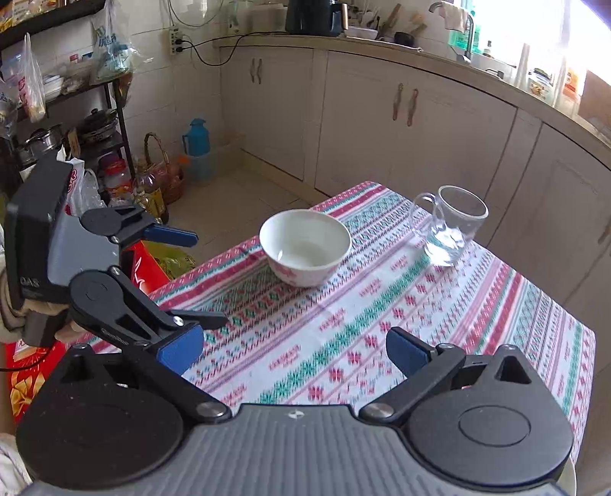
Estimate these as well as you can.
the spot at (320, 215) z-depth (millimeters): 372
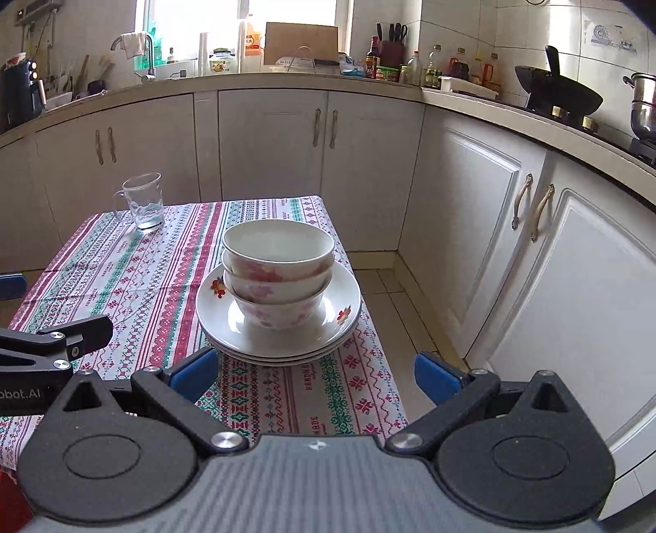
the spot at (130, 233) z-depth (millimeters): 518
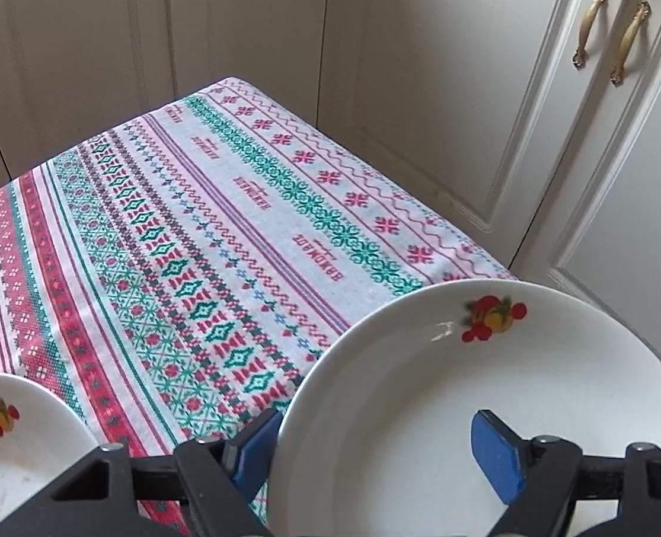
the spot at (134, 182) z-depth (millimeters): 295
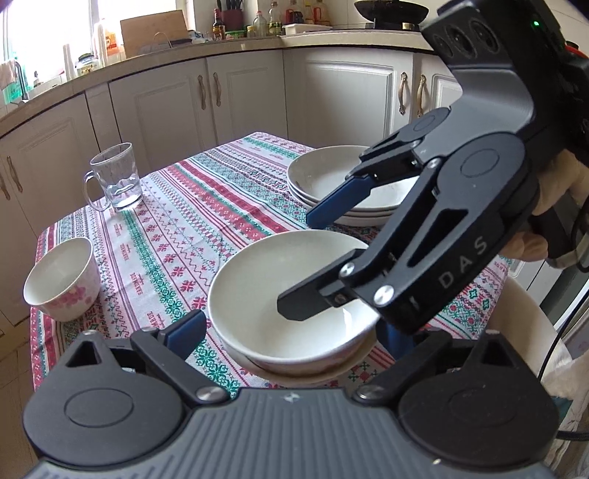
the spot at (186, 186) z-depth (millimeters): 441
